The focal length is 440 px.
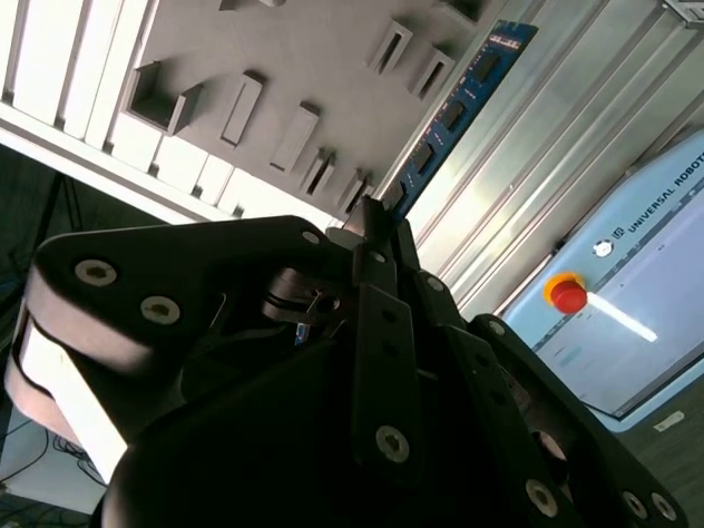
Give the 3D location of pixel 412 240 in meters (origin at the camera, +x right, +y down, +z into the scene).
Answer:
(0.021, -0.008, 0.155)

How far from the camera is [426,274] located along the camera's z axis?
5.41 inches

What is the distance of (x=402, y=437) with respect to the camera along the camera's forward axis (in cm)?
7.0

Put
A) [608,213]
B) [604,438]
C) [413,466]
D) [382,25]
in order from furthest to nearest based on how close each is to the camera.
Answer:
[608,213], [382,25], [604,438], [413,466]

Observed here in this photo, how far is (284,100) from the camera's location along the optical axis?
341mm

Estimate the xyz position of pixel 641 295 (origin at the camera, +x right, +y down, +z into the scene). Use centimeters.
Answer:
(27.2, 3.0, 41.4)

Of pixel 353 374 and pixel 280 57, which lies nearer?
pixel 353 374

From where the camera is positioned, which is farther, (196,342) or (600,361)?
(600,361)

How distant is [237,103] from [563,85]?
0.252 m

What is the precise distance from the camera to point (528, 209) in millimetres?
398

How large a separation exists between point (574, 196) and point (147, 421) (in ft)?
1.330

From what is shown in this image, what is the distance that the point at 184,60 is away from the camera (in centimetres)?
32.6

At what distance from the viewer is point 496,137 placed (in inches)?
14.30

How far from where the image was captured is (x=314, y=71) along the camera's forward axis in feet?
1.083

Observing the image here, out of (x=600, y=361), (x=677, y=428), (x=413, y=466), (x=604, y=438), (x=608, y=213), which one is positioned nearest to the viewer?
(x=413, y=466)

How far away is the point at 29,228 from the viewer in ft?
4.130

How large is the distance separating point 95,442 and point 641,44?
1.352 ft

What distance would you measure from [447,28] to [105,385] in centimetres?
32.9

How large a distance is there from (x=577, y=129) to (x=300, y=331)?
0.342 metres

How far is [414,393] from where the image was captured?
8.0cm

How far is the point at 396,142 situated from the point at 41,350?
0.318 m

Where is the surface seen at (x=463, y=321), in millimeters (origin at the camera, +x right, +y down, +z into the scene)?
(33, 17, 129)

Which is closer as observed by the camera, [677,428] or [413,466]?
[413,466]
